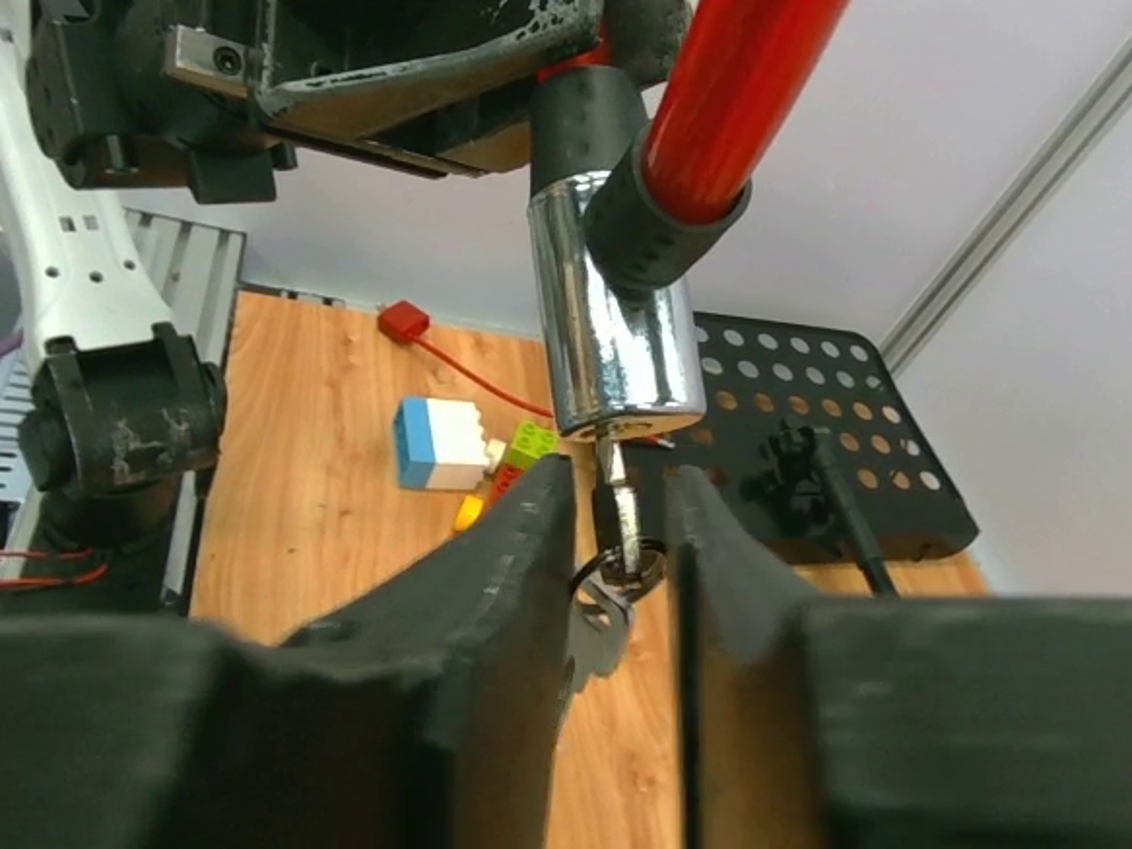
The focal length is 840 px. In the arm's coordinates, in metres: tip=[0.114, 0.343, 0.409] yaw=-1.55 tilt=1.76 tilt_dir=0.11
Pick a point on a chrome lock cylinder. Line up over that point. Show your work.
Chrome lock cylinder: at (614, 305)
Where the gripper would land: (618, 478)
Error right in the image ≈ -0.016 m
Error up in the image ≈ -0.003 m
Image right, in the arm's axes = (cos(yaw), sin(yaw)) = (cos(-1.55), sin(-1.55)) = (0.021, -1.000)
Image up, in the arm's axes = (-sin(yaw), cos(yaw)) = (1.000, 0.021)
Move = error right × image right + error up × image up = -0.016 × (0.021, -1.000) + (-0.003) × (1.000, 0.021) = (-0.003, 0.016) m
Target = tip + move = (0.114, 0.343) + (-0.003, 0.016) = (0.111, 0.359) m
Length of the move = √((-0.003)² + 0.016²) = 0.016 m
Lined up before the move (within 0.02 m)? 0.016 < 0.02, so yes
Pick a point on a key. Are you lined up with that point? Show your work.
Key: at (620, 502)
Where the gripper would land: (618, 478)
Error right in the image ≈ -0.004 m
Error up in the image ≈ -0.016 m
Image right, in the arm's axes = (cos(yaw), sin(yaw)) = (cos(-1.55), sin(-1.55)) = (0.021, -1.000)
Image up, in the arm's axes = (-sin(yaw), cos(yaw)) = (1.000, 0.021)
Move = error right × image right + error up × image up = -0.004 × (0.021, -1.000) + (-0.016) × (1.000, 0.021) = (-0.016, 0.004) m
Target = tip + move = (0.114, 0.343) + (-0.016, 0.004) = (0.098, 0.347) m
Length of the move = √((-0.016)² + 0.004²) = 0.016 m
Lined up (within 0.02 m)? 0.016 < 0.02, so yes
